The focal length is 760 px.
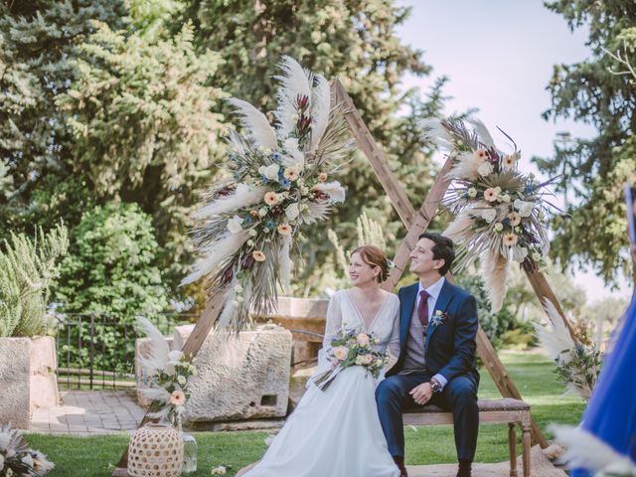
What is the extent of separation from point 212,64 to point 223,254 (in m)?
10.7

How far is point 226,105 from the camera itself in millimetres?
16578

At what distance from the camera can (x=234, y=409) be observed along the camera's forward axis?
792cm

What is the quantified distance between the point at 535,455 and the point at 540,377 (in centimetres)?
743

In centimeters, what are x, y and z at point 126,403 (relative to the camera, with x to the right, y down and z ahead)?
(-244, 211, 976)

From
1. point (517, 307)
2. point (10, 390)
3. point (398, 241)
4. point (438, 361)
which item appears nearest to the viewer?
point (438, 361)

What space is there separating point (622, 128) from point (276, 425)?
39.4 feet

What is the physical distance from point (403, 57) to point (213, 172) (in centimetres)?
525

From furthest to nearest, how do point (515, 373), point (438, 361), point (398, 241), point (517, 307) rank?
point (517, 307), point (398, 241), point (515, 373), point (438, 361)

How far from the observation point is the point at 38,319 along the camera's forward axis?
8.74 metres

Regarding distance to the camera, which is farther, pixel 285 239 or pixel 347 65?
pixel 347 65

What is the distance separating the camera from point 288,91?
211 inches

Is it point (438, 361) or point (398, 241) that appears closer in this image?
point (438, 361)

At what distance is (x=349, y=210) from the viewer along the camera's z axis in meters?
17.1

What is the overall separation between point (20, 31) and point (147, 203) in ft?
13.9

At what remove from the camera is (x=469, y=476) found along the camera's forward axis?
4.71 metres

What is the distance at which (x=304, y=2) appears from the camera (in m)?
16.3

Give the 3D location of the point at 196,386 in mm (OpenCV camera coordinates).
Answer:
(-1242, 1506, 7805)

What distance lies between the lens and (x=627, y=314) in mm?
2764

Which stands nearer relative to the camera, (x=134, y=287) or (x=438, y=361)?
(x=438, y=361)

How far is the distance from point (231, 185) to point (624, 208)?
474 inches

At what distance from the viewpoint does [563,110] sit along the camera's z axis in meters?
16.9

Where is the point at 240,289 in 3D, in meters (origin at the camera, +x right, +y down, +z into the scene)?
(-0.53, 0.35, 5.21)
